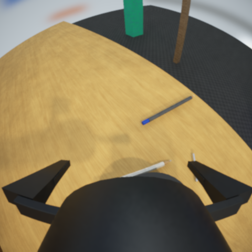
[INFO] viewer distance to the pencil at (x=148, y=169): 20.8 cm
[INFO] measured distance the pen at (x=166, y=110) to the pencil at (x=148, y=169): 12.2 cm
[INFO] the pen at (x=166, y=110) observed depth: 26.2 cm
